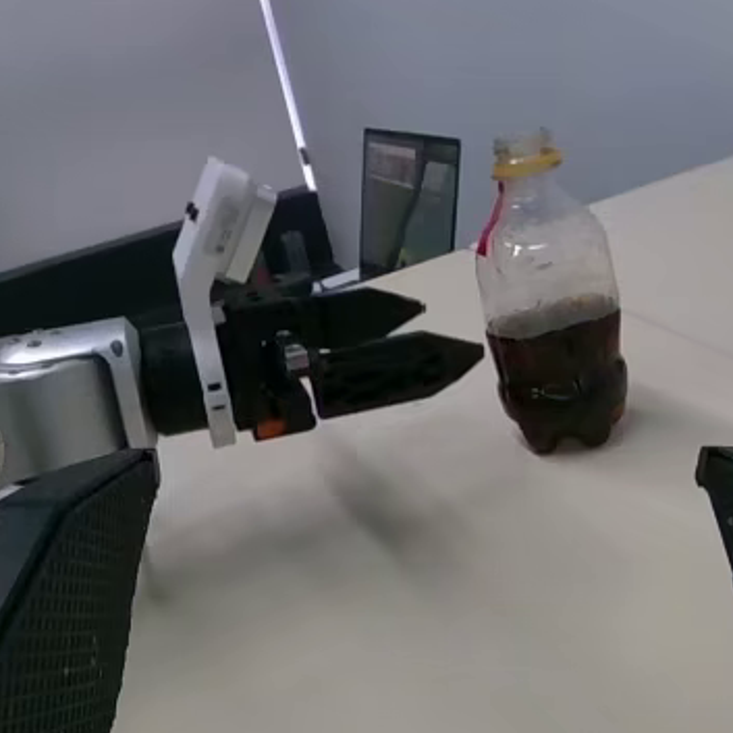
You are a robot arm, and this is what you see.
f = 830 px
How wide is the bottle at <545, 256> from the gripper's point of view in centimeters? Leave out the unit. 6.2
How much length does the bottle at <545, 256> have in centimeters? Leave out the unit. 14.0
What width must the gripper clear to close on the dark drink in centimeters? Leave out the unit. 6.1
